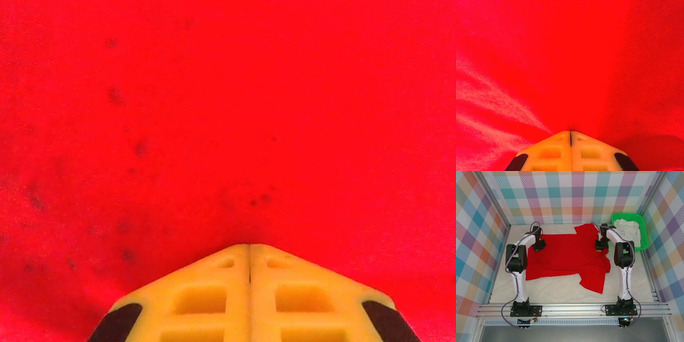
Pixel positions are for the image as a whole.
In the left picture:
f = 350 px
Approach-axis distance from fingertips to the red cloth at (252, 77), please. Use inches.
About 0.4 in.
